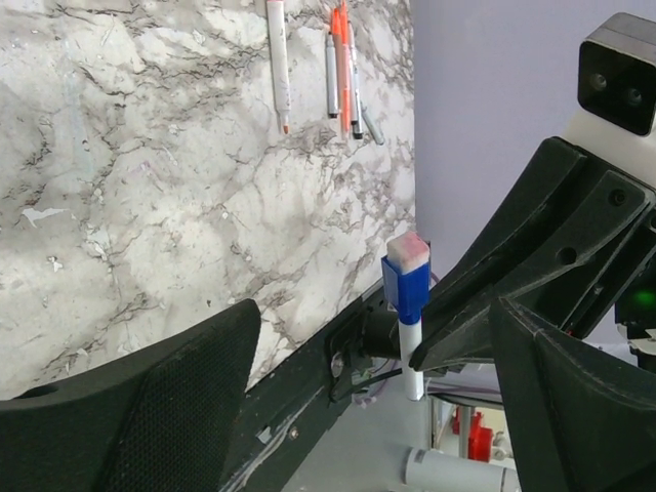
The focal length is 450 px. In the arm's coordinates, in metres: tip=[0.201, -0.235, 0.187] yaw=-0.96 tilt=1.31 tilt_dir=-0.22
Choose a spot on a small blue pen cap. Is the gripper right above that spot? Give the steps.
Small blue pen cap: pixel (407, 287)
Going straight down, the gripper lands at: (18, 269)
Gap right in the picture ≈ 0.007 m
Gap up in the picture ≈ 0.006 m (as if seen from straight overhead; perspective puts the point's pixel below the landing spot)
Picture right, in the arm's axes = (cos(yaw), sin(yaw)) = (cos(-0.96), sin(-0.96)) = (0.574, -0.819)
Picture up, in the arm's axes = (-sin(yaw), cos(yaw)) = (0.819, 0.574)
Move = gap right × picture right + gap up × picture up = 0.007 × (0.574, -0.819) + 0.006 × (0.819, 0.574) = (0.009, -0.002) m
New position = tip + move = (0.201, -0.235) + (0.009, -0.002) = (0.210, -0.237) m
Length of the move = √(0.009² + (-0.002)²) = 0.009 m
Lined up (within 0.02 m)? 0.009 < 0.02, so yes
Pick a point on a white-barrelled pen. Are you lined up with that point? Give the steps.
White-barrelled pen: pixel (280, 77)
Going straight down, the gripper lands at: (18, 269)
Gap right in the picture ≈ 0.208 m
Gap up in the picture ≈ 0.125 m
Picture right, in the arm's axes = (cos(yaw), sin(yaw)) = (cos(-0.96), sin(-0.96)) = (0.574, -0.819)
Picture up, in the arm's axes = (-sin(yaw), cos(yaw)) = (0.819, 0.574)
Move = gap right × picture right + gap up × picture up = 0.208 × (0.574, -0.819) + 0.125 × (0.819, 0.574) = (0.222, -0.099) m
New position = tip + move = (0.201, -0.235) + (0.222, -0.099) = (0.423, -0.334) m
Length of the move = √(0.222² + (-0.099)²) = 0.243 m
Lined up (within 0.02 m)? 0.243 ≥ 0.02, so no
